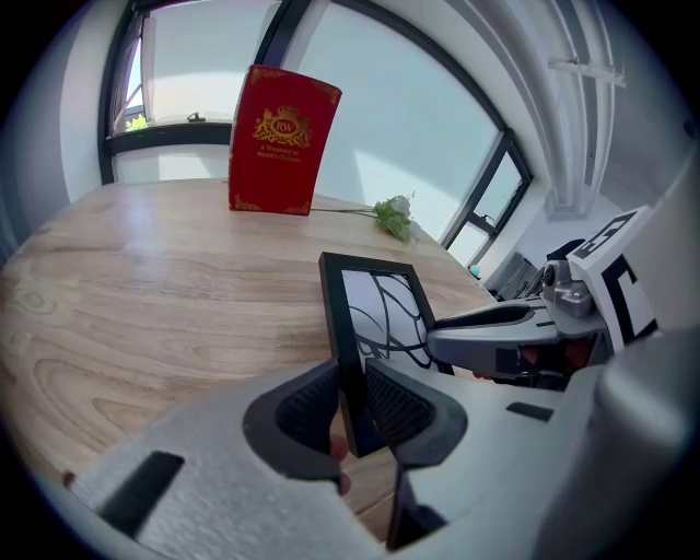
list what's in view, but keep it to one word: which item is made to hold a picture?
Frame

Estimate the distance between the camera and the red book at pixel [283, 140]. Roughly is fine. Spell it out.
Nine inches

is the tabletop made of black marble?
No, it's light wood grain.

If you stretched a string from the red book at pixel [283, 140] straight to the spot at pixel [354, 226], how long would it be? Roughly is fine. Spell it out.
Nine inches

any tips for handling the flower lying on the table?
Hold the stem gently, don't crush it.

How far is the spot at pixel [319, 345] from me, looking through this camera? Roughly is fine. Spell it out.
Six inches

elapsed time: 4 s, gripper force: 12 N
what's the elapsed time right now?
The elapsed time is 4 s.

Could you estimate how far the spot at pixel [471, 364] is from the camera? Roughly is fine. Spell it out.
Four inches

